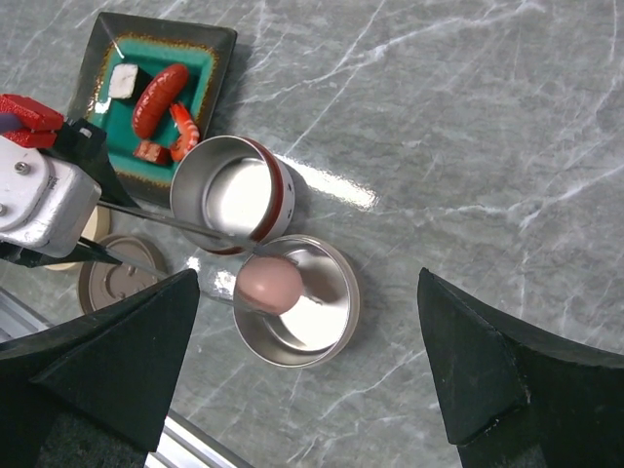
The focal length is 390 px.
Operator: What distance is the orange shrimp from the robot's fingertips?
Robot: Distance from the claw tips to the orange shrimp is estimated at 32.4 cm.
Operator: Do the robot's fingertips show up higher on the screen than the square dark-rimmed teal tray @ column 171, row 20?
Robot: No.
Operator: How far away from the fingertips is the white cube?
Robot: The white cube lies roughly 40.9 cm from the fingertips.
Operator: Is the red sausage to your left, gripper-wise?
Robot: yes
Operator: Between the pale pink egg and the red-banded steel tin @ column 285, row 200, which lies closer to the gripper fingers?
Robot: When the pale pink egg and the red-banded steel tin @ column 285, row 200 are compared by distance to the fingertips, the closer is the pale pink egg.
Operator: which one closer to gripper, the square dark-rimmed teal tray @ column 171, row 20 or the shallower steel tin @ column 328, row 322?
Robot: For the square dark-rimmed teal tray versus the shallower steel tin @ column 328, row 322, the item nearer the tool tip is the shallower steel tin.
